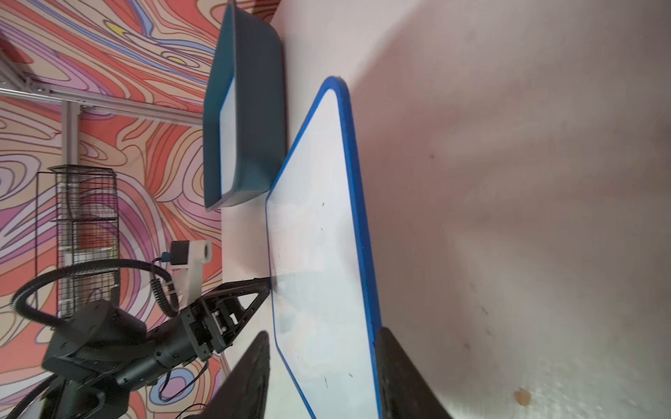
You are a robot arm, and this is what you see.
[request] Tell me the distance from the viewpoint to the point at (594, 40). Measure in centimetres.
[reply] About 9.1 cm.
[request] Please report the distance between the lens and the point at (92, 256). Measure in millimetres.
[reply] The camera is 621 mm from the point at (92, 256).
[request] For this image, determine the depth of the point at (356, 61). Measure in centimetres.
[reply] It's about 20.3 cm away.
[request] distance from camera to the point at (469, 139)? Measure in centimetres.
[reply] About 12.9 cm from the camera.
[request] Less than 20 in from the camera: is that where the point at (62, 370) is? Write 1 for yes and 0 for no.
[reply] 1
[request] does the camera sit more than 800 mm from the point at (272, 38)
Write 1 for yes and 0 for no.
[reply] 0
